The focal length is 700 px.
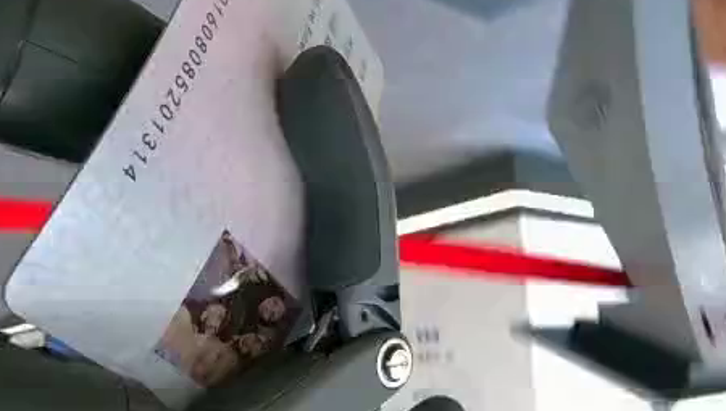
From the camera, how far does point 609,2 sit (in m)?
1.29

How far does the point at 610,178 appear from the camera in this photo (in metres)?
1.23

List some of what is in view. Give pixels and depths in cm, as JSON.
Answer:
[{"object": "sensor stand", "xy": [631, 153], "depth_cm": 120.6}]

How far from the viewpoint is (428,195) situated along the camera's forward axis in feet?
12.01

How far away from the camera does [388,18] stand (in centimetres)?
206.8

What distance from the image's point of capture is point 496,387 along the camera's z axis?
125.99 inches

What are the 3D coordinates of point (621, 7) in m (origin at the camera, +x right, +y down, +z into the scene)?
(0.461, -0.353, 1.267)

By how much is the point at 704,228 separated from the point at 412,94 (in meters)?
1.51

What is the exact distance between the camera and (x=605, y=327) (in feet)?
3.91

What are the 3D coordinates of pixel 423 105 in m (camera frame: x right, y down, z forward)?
(0.231, -0.381, 2.711)

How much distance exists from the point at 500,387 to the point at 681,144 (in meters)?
2.14

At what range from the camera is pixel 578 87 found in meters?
1.31

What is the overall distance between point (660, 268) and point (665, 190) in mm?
136

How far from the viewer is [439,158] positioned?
131.46 inches

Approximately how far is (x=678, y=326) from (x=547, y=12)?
4.062 ft
